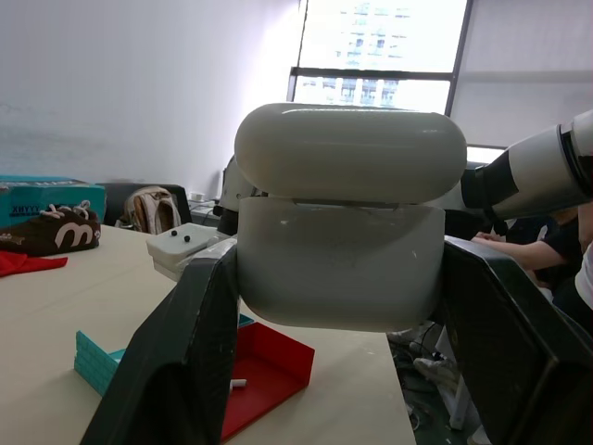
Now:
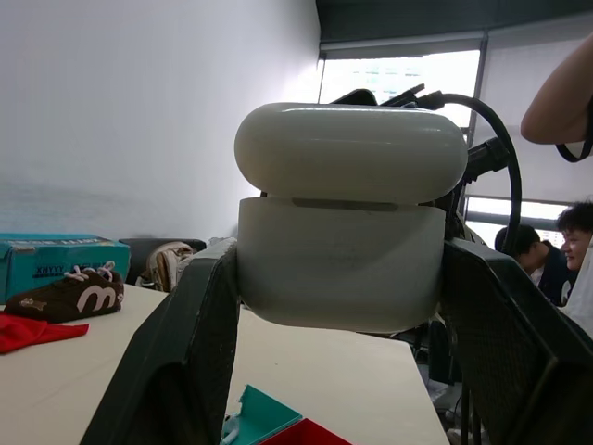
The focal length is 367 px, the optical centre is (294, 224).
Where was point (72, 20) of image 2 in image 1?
out of view
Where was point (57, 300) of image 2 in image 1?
[35, 236]
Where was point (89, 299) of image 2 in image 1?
[66, 235]
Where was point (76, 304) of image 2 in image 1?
[54, 239]
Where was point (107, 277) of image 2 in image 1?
[83, 215]
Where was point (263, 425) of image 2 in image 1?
hidden
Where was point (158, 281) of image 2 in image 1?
[137, 223]
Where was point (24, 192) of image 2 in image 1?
out of view
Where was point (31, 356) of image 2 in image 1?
[12, 283]
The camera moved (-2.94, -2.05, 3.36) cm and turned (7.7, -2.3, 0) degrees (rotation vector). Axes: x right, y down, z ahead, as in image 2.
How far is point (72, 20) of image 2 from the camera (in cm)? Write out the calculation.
Same point in image 1: out of view, so can't triangulate
Depth: about 89.7 cm
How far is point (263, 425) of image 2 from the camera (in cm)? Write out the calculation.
Same point in image 1: hidden, so can't triangulate
Depth: about 35.3 cm
